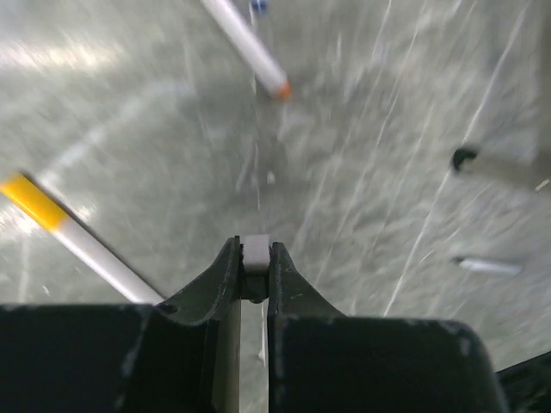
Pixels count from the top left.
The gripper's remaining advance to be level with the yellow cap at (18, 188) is 3 centimeters.
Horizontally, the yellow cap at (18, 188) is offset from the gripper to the left.
